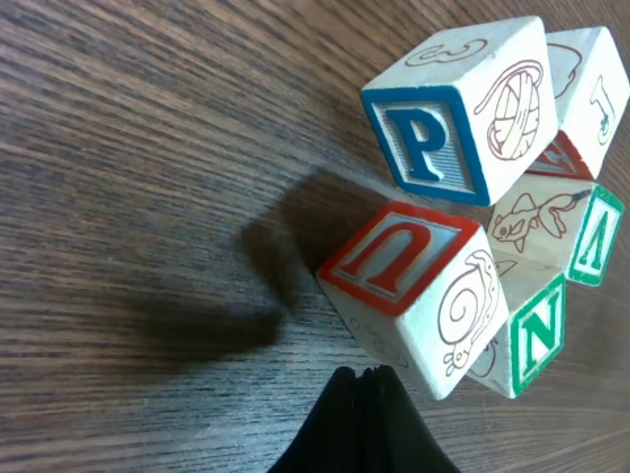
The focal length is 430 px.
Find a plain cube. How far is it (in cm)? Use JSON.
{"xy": [592, 90], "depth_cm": 10.9}
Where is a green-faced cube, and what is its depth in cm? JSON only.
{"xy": [557, 217], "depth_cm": 12.9}
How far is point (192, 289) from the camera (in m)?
0.084
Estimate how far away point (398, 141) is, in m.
0.100
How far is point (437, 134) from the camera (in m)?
0.089
